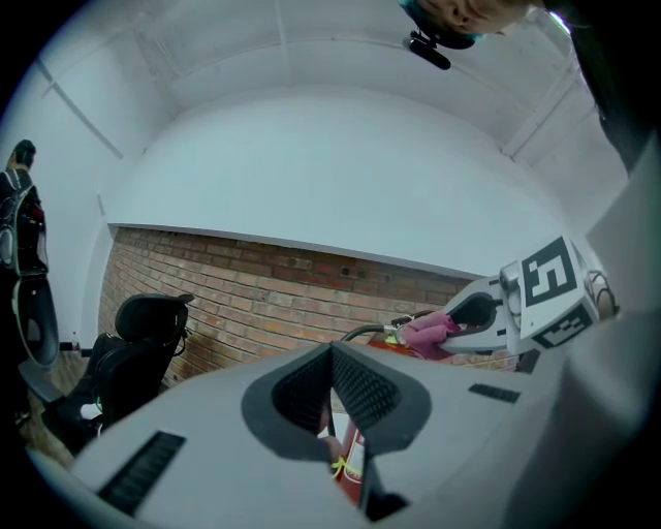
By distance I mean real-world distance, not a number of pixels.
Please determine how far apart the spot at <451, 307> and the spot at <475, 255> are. 62.2 centimeters or so.
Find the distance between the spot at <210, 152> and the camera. Looks like 72.1 centimeters.
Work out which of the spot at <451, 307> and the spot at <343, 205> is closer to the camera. The spot at <451, 307>, by the look of it.
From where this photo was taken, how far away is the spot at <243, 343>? Estimated at 60.8 centimeters.
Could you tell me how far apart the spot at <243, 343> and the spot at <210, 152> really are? roughly 114.8 centimeters
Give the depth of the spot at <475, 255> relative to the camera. The camera is 56.0 centimeters from the spot at <475, 255>.
